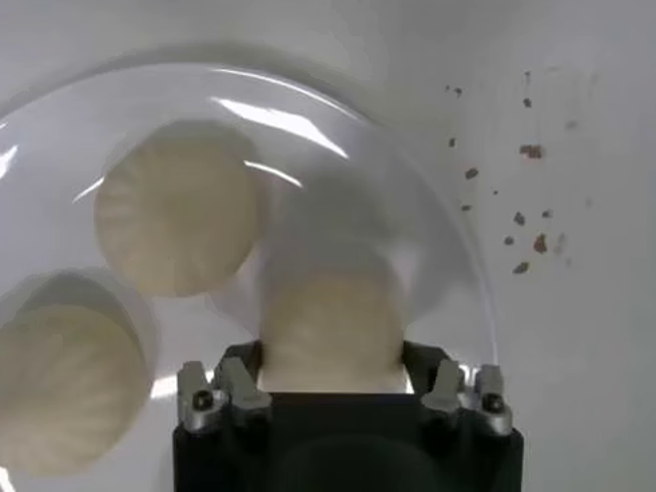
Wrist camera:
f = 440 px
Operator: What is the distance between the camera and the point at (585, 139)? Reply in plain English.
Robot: The point at (585, 139) appears at a camera distance of 274 millimetres.
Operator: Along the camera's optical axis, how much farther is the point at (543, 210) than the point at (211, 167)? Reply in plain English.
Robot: Relative to the point at (211, 167), the point at (543, 210) is further back by 60 millimetres.
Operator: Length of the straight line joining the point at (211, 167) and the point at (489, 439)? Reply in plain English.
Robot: The distance from the point at (211, 167) to the point at (489, 439) is 162 millimetres.
